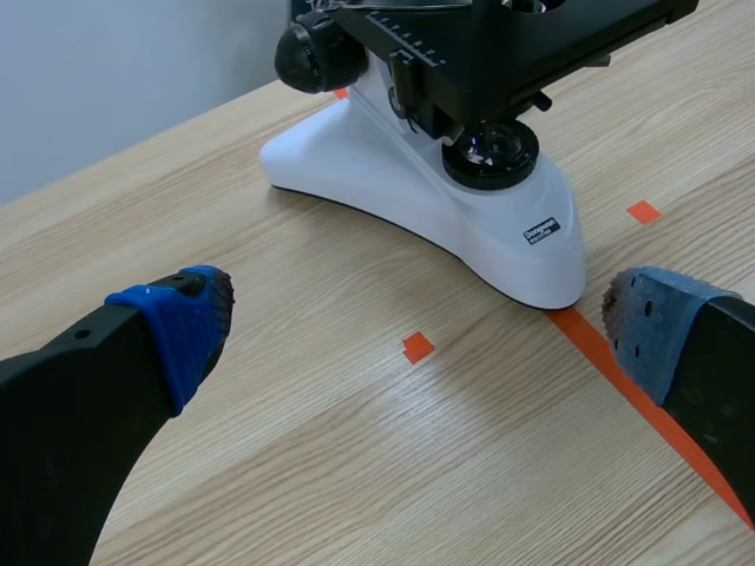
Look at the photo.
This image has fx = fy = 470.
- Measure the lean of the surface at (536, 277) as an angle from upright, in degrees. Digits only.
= 25
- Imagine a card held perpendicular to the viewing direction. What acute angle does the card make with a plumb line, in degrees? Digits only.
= 55
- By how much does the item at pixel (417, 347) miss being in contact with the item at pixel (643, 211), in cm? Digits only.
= 19.6
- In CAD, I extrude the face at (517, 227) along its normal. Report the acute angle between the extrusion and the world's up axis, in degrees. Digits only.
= 24
